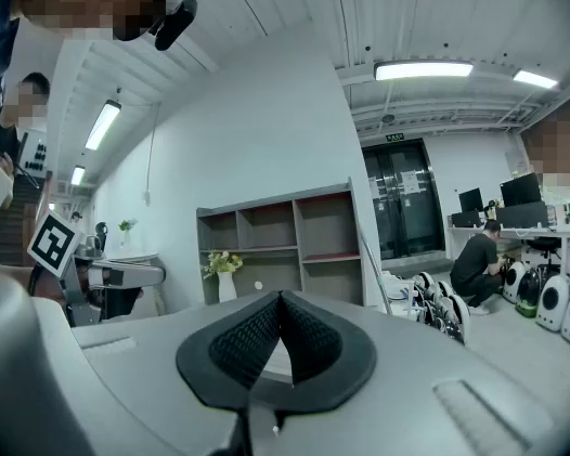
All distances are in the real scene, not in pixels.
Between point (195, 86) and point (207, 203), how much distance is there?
1.359m

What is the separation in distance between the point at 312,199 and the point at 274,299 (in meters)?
0.683

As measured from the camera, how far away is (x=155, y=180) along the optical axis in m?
1.363

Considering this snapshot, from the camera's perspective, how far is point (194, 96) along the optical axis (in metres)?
1.200

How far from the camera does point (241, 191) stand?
3.177ft

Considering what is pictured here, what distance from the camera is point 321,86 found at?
774 mm

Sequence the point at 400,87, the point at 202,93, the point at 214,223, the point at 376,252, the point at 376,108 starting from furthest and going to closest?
1. the point at 376,108
2. the point at 400,87
3. the point at 202,93
4. the point at 214,223
5. the point at 376,252

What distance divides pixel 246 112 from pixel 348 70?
1.493 meters

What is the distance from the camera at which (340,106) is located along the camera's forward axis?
0.743m

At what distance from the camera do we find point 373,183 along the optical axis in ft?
9.168

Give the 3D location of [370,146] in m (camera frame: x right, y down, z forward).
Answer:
(1.665, -1.540, 2.757)

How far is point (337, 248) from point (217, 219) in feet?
2.421

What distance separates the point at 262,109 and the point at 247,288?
1142 mm

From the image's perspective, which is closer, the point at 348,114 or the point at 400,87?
the point at 348,114

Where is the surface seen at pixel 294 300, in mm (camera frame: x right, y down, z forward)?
(6, 46, 101)

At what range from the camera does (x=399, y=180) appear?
2.627 m

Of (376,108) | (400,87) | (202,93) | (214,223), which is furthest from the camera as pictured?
(376,108)

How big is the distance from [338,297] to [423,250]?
110.58 inches

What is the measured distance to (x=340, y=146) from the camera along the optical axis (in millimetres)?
753

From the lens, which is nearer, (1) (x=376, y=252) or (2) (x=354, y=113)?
(1) (x=376, y=252)

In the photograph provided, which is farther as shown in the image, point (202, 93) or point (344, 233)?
point (202, 93)

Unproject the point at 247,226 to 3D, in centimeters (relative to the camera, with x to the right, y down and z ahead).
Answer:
(-20.4, -0.5, 88.3)

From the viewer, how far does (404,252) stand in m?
2.596
